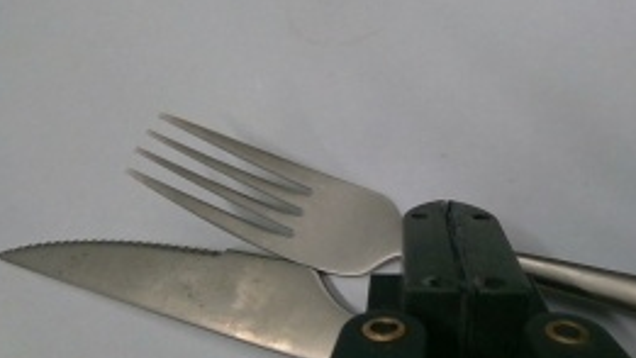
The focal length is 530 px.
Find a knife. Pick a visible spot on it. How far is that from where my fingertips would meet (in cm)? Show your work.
Where the fingertips would meet: at (433, 235), depth ≈ 11.2 cm
Knife: at (257, 298), depth ≈ 12.4 cm
Ahead = object depth − fingertip depth = 12.4 − 11.2 = 1.2 cm
Right of the fingertips ≈ -4.0 cm
Down from the fingertips ≈ 1.5 cm
Distance = √(ahead² + right² + down²) = √(1.2² + (-4.0)² + 1.5²) = 4.4 cm
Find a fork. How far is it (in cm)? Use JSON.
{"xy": [318, 220], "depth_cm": 13.0}
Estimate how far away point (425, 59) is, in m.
0.146
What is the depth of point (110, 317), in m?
0.132
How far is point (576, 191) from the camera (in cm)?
11.9
